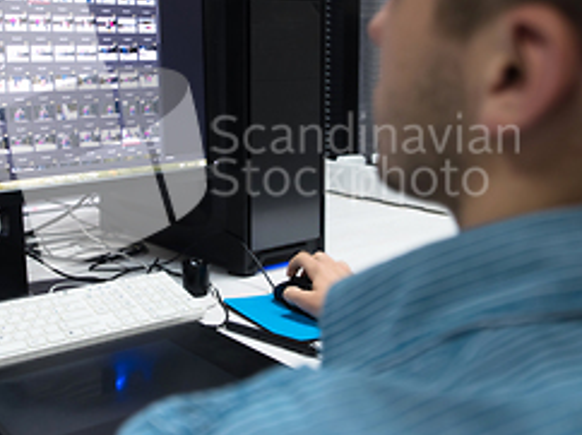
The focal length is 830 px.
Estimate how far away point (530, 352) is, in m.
0.450
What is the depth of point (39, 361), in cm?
83.1
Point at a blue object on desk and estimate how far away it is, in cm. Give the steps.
Position in the image: (275, 318)
Edges: (227, 299), (318, 335)
Span in pixels = √((318 − 227)² + (335 − 299)²) = 98 px
Real span ≈ 11.4 cm
Depth = focal length × real span ÷ span in pixels = 830 × 11.4 ÷ 98 = 96.6 cm
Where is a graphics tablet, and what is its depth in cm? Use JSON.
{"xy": [85, 397], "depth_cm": 76.0}
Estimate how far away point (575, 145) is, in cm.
48.0
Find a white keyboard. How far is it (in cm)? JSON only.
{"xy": [54, 323], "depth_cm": 87.2}
